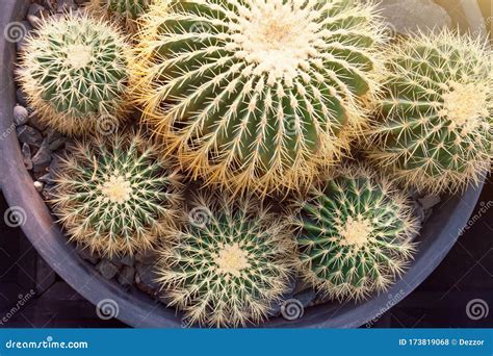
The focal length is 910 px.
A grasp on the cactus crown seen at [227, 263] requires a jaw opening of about 12.0 cm.
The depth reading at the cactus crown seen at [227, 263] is 82.3 cm.
